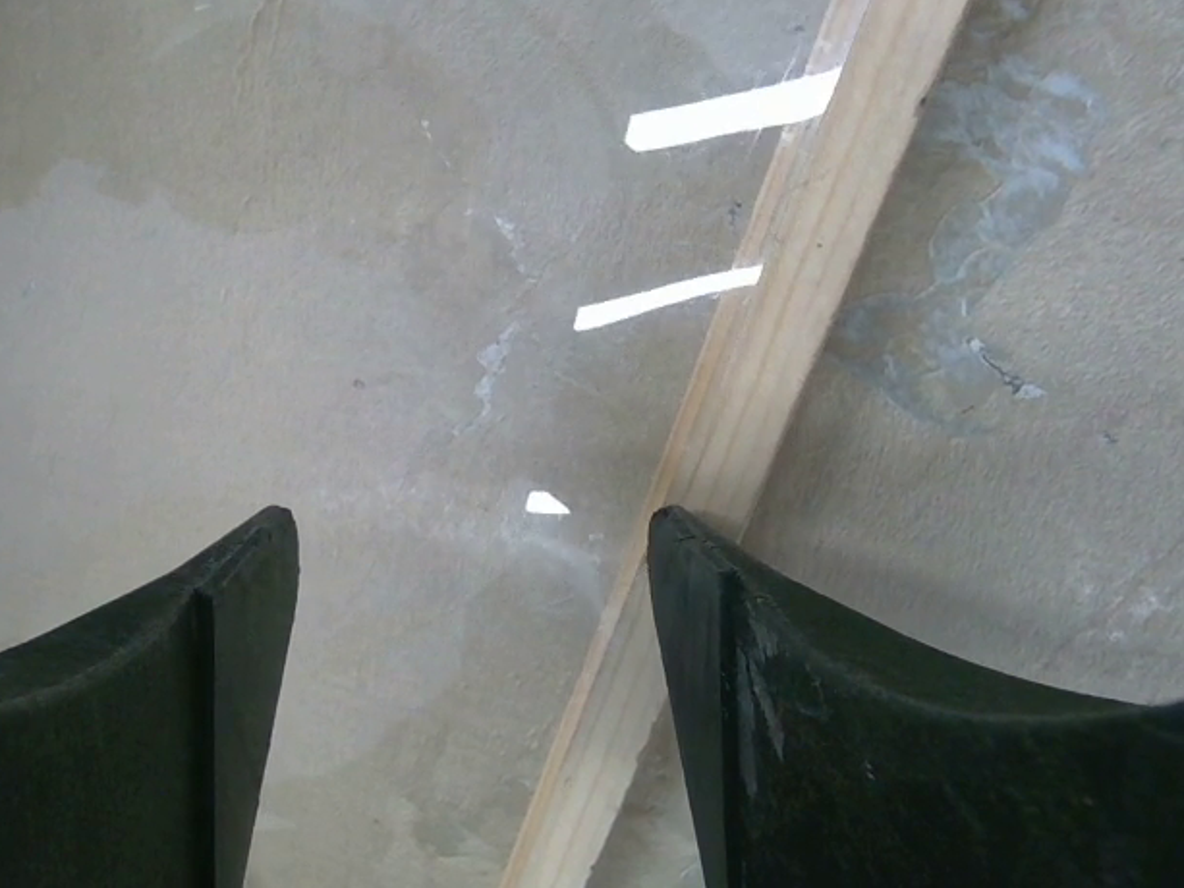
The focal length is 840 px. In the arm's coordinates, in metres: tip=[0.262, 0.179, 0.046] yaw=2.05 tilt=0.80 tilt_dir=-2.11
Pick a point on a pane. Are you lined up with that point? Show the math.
Pane: at (240, 201)
Where the gripper would land if it went straight down: (557, 472)
Error right in the image ≈ -0.082 m
Error up in the image ≈ 0.059 m
Image right, in the arm's axes = (cos(yaw), sin(yaw)) = (cos(2.05), sin(2.05)) = (-0.461, 0.887)
Image up, in the arm's axes = (-sin(yaw), cos(yaw)) = (-0.887, -0.461)
Move = error right * image right + error up * image up = -0.082 * (-0.461, 0.887) + 0.059 * (-0.887, -0.461) = (-0.015, -0.100) m
Goal = tip + move = (0.262, 0.179) + (-0.015, -0.100) = (0.247, 0.079) m
Distance to move = sqrt((-0.015)^2 + (-0.100)^2) = 0.101 m
Lined up (within 0.02 m)? 0.101 >= 0.02, so no
